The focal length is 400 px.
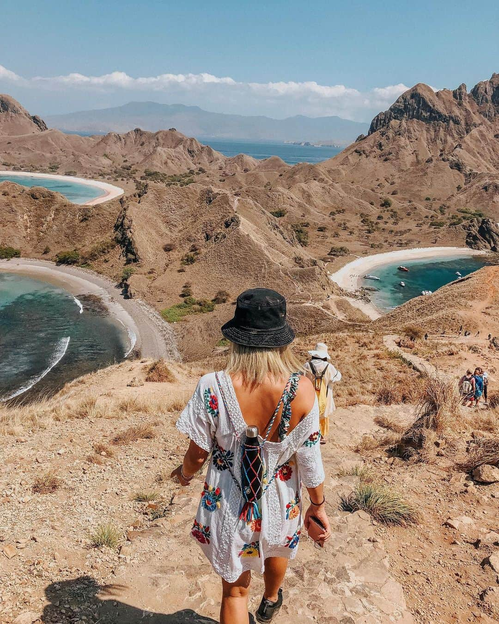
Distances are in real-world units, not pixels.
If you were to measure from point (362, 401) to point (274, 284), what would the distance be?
23278 millimetres

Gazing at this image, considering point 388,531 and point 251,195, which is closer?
point 388,531

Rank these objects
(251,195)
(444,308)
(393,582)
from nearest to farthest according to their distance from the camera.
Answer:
(393,582)
(444,308)
(251,195)

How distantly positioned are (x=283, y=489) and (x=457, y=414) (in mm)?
6147

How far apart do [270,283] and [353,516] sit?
1148 inches

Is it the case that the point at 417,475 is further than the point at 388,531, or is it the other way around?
the point at 417,475

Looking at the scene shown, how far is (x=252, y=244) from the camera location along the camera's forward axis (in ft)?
122

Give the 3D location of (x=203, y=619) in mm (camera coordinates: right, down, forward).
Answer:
(-387, 2589, 3400)

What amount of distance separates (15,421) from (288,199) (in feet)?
224

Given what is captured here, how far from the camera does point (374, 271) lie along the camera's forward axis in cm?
5609

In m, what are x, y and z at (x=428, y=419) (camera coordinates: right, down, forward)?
(3.05, 1.82, 6.89)

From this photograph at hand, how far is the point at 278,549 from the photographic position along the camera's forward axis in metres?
2.60

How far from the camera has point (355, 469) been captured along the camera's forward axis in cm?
588

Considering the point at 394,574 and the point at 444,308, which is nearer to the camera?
the point at 394,574

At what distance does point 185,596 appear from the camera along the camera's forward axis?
11.9 feet

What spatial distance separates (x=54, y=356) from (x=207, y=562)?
25428 mm

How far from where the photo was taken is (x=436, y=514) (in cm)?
484

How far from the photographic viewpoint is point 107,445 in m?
7.31

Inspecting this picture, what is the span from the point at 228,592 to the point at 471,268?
68.7m

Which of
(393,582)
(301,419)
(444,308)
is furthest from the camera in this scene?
(444,308)

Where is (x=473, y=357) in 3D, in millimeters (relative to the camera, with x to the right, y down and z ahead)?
(8842, 1798, 15953)

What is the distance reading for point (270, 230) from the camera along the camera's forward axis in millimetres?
44625

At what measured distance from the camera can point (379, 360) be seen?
16.1 metres
